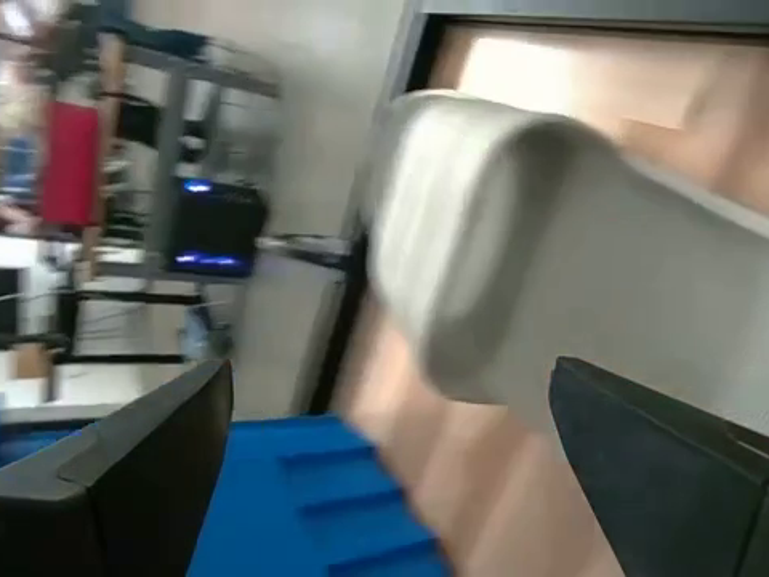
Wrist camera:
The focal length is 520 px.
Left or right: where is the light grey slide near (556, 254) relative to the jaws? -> Right.
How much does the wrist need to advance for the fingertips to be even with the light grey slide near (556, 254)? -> 8.1 centimeters.
